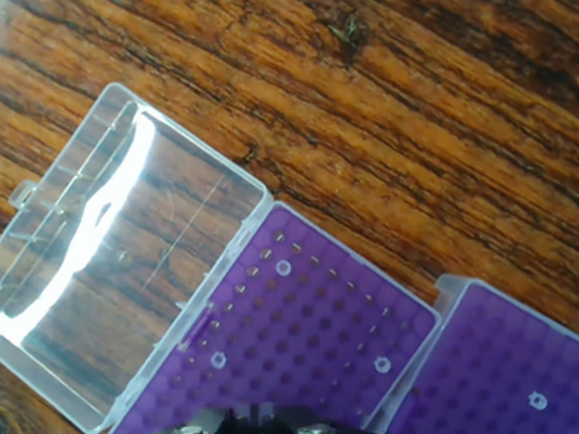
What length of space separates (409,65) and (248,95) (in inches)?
3.01

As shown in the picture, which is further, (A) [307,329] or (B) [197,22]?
(B) [197,22]

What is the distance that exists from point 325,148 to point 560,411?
0.488 ft

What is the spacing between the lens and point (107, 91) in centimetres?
29.4

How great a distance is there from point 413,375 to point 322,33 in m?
0.160

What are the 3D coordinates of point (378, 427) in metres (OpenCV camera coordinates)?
(0.036, 0.084, 0.268)

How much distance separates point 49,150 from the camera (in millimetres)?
311

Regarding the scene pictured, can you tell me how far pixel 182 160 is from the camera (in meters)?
0.310

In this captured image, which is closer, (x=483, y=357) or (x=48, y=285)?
(x=483, y=357)

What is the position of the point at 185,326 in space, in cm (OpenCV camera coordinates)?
(-4.1, 4.4, 26.5)

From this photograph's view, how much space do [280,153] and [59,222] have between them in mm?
107

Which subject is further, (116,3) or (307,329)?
(116,3)

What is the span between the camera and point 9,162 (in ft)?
1.020

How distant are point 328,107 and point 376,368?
0.123m

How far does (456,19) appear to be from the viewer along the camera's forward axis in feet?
1.036

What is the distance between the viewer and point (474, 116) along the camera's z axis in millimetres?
316

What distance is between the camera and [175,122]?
311mm

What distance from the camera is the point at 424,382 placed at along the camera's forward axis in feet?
0.875

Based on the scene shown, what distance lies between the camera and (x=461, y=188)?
315 mm

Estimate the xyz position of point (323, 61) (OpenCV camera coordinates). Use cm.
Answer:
(1.6, -7.3, 31.4)

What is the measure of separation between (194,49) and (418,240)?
137 mm
